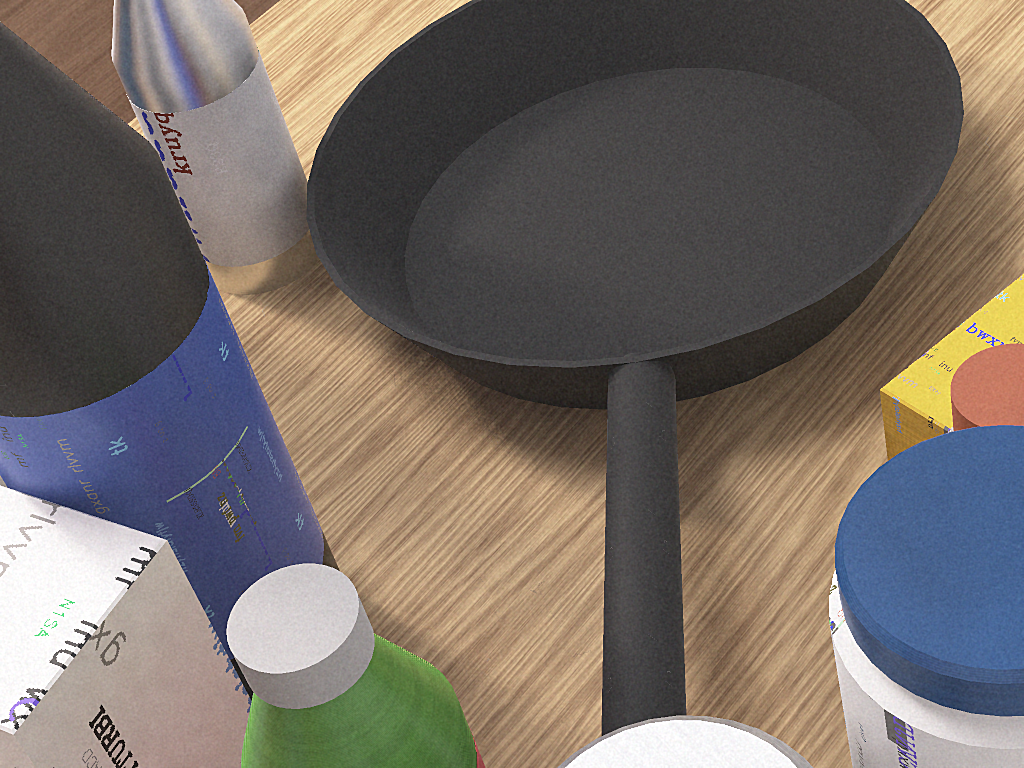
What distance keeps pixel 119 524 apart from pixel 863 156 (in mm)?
343

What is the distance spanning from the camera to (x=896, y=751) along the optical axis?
1.328 feet

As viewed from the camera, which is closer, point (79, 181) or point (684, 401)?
point (79, 181)

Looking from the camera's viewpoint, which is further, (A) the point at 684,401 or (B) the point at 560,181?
(B) the point at 560,181

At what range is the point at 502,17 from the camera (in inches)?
30.60

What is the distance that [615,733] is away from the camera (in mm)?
432

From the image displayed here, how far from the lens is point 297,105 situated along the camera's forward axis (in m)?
0.830

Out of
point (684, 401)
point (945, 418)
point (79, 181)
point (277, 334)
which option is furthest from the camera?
point (277, 334)

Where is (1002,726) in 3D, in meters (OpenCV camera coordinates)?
(0.099, 0.069, 0.384)

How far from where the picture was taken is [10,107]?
0.451 m

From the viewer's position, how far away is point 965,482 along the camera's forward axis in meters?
0.408

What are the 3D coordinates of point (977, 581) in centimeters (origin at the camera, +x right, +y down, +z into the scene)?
(9.5, 4.0, 39.0)

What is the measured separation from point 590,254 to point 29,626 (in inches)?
11.69

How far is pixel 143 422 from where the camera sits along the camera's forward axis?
0.498m

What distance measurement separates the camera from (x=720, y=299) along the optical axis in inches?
26.76

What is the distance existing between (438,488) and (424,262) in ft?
0.377

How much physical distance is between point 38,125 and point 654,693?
206mm
